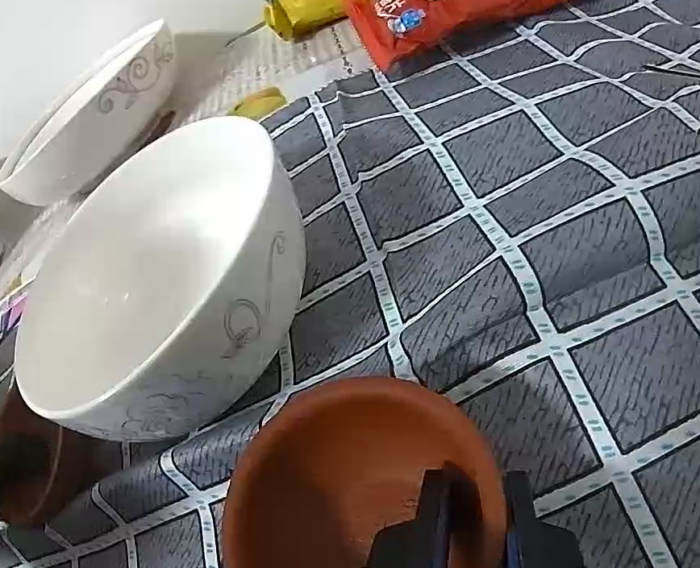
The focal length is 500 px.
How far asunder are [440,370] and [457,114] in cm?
12.6

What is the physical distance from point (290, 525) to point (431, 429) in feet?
0.159

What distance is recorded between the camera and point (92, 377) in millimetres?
170

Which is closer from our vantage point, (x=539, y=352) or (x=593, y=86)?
(x=539, y=352)

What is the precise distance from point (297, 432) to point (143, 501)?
3.23 inches

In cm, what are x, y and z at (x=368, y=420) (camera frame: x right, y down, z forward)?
(0.4, 3.4, 12.3)

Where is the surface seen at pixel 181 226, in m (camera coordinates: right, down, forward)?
(-0.073, -0.026, 0.203)

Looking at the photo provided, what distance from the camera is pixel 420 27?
0.775 feet

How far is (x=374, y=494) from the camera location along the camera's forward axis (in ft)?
0.414

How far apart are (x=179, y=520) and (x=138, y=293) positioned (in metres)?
0.094

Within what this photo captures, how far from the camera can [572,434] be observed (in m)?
0.113

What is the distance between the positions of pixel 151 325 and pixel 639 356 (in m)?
0.179

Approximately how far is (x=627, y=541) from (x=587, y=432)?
0.030 meters

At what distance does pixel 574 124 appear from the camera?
17.8cm

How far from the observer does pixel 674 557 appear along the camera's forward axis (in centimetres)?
8.4

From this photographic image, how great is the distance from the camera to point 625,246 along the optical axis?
0.130m

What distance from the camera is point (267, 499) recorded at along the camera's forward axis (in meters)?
0.121

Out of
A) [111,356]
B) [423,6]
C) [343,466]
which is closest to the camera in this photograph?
[343,466]

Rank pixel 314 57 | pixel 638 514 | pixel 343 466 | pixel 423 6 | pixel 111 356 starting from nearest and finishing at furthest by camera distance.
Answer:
pixel 638 514 < pixel 343 466 < pixel 111 356 < pixel 423 6 < pixel 314 57

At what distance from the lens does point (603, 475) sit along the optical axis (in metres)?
0.104

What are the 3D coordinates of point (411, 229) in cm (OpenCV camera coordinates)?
(2.2, -2.0, 18.3)

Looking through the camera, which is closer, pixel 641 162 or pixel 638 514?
pixel 638 514

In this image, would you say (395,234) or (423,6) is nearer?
(395,234)
